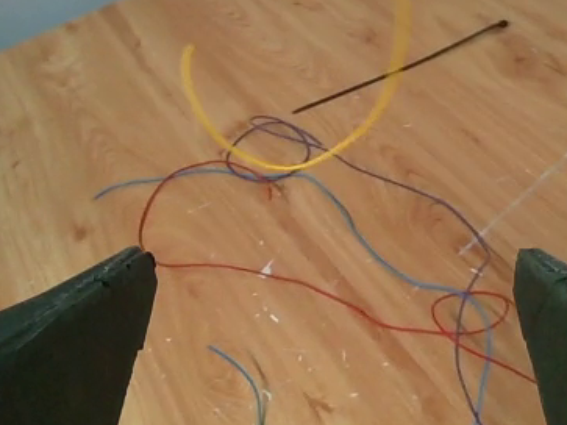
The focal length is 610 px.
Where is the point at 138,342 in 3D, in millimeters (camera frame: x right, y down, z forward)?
(-33, 30, 146)

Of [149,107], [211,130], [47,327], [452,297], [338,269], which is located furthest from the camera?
[149,107]

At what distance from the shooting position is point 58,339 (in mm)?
103

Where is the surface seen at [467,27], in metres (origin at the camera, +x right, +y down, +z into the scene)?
(0.196, -0.197, 0.622)

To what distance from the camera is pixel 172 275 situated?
49.4 centimetres

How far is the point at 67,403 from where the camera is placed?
0.108m

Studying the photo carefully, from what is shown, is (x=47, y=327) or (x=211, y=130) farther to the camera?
(x=211, y=130)

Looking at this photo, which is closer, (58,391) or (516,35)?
(58,391)

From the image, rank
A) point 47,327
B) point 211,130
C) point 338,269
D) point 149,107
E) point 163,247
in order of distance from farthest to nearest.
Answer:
point 149,107, point 211,130, point 163,247, point 338,269, point 47,327

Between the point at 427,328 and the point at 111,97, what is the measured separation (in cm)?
41.8

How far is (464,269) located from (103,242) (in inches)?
11.74

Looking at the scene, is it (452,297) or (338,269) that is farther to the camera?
(338,269)

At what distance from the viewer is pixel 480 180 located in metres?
0.493

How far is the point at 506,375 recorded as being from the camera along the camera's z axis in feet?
1.281

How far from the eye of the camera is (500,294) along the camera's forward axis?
427mm

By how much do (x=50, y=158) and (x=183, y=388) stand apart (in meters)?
0.294

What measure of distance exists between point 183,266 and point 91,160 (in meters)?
0.177

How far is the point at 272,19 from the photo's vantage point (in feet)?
2.277

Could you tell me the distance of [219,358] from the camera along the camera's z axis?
0.440 m

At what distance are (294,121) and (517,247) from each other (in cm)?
24.1

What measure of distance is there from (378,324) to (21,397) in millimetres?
359

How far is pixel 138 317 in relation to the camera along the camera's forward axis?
0.145 m

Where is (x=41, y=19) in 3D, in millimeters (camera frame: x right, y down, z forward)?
(-310, -248, 794)
